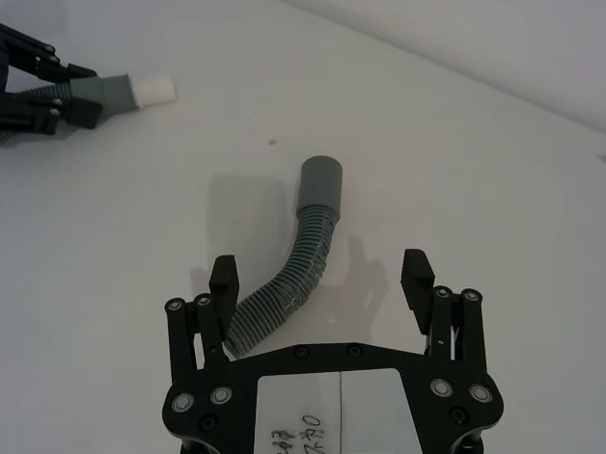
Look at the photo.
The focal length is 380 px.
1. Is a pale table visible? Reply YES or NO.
YES
